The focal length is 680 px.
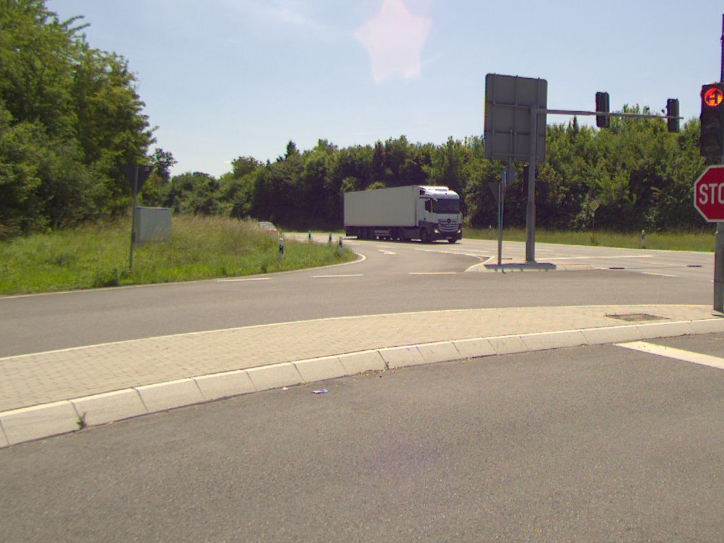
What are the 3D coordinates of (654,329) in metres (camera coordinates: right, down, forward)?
(4.01, 0.77, 9.10)

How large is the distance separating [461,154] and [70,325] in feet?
225

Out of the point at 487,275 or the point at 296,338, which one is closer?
the point at 296,338

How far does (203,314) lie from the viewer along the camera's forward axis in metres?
11.0

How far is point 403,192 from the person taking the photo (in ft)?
166

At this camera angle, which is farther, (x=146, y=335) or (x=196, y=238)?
(x=196, y=238)

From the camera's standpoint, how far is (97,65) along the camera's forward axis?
86.2ft

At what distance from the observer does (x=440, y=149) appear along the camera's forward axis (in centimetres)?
7070

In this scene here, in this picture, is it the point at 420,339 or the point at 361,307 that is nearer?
the point at 420,339

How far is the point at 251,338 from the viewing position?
7858mm

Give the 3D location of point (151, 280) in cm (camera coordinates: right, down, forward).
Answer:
(-485, 19, 1626)

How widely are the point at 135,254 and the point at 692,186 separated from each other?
14946mm

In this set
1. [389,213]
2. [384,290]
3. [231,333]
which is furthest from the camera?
[389,213]

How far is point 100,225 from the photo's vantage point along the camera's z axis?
2393 centimetres

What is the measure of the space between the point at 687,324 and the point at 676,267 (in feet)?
41.0

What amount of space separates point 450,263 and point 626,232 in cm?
2708

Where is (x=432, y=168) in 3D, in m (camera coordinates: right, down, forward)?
(7.48, -10.47, 71.24)

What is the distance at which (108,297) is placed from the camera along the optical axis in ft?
42.3

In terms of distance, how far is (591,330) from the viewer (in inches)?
346

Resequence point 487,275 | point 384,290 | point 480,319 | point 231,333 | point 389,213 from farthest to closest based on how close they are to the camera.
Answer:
point 389,213 > point 487,275 > point 384,290 > point 480,319 > point 231,333

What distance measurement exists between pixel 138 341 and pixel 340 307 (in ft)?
14.6

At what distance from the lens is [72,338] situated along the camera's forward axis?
9015 millimetres

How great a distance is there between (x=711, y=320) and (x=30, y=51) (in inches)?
915
